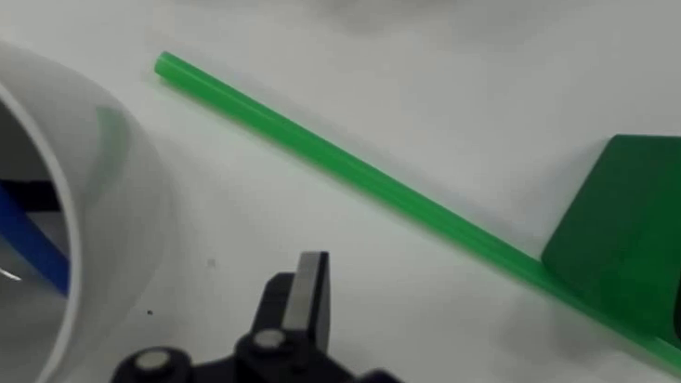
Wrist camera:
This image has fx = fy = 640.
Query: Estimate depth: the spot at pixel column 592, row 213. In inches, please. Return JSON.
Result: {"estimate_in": 7.6}
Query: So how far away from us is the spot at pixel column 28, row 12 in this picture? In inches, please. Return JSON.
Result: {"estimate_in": 8.3}
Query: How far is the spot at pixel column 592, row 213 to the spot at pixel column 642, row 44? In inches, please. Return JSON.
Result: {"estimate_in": 2.4}
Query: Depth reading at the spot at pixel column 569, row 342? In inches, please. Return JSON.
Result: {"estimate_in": 8.6}
